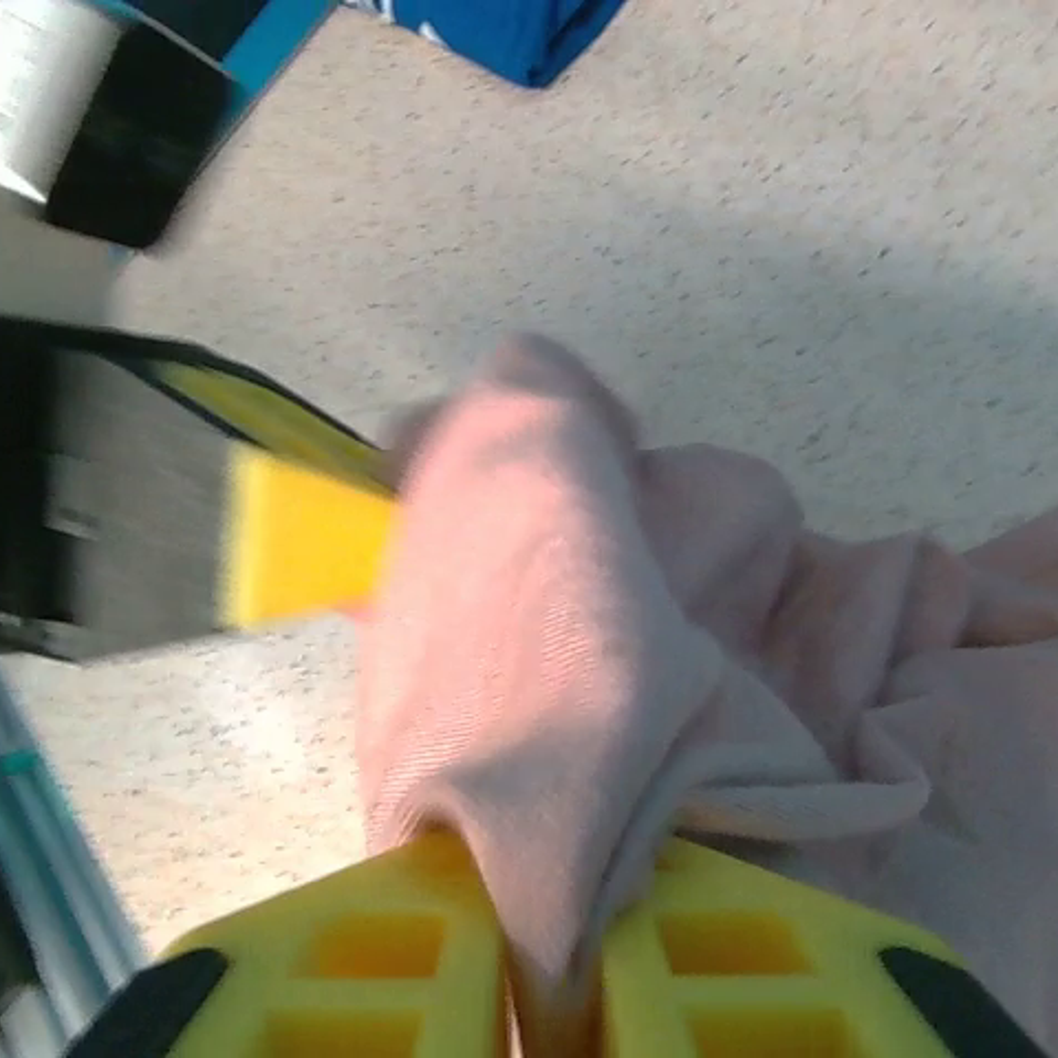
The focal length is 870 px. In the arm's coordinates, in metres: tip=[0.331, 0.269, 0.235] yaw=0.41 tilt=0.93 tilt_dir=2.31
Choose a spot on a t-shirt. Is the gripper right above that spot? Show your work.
T-shirt: at (532, 664)
Going straight down, the gripper lands at: (547, 858)
Gap right in the picture ≈ 0.003 m
Gap up in the picture ≈ 0.019 m
Picture right, in the arm's axes = (cos(yaw), sin(yaw)) = (cos(0.41), sin(0.41)) = (0.917, 0.399)
Picture up, in the arm's axes = (-sin(yaw), cos(yaw)) = (-0.399, 0.917)
Move = gap right · picture right + gap up · picture up = 0.003 · (0.917, 0.399) + 0.019 · (-0.399, 0.917) = (-0.005, 0.019) m
Goal = tip + move = (0.331, 0.269) + (-0.005, 0.019) = (0.326, 0.288) m
Distance to move = √((-0.005)² + 0.019²) = 0.01965 m
Lined up (within 0.02 m)? 0.01965 < 0.02, so yes
